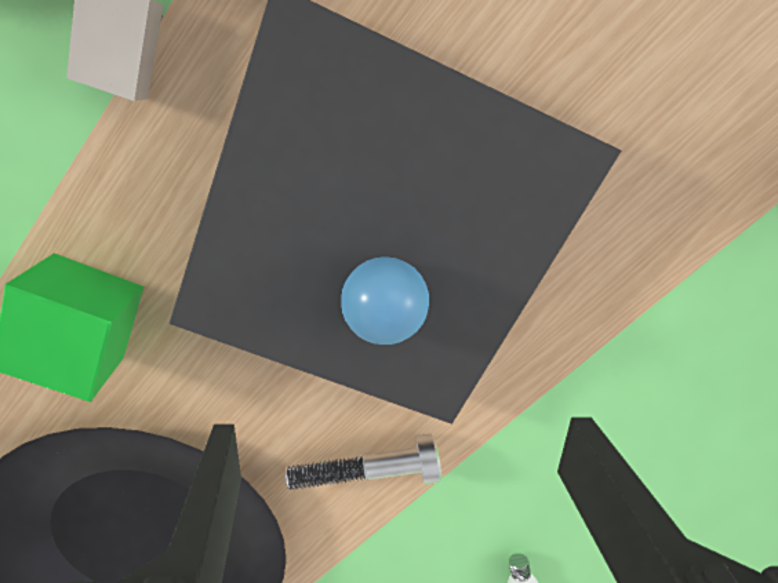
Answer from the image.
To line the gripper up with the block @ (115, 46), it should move 11.0 cm left and 9.3 cm up.
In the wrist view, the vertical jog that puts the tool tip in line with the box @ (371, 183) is 3.8 cm up.
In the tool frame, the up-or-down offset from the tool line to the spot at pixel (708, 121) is 6.0 cm up.
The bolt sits 19.4 cm from the gripper's fingertips.
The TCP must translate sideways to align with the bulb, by 11.8 cm right.
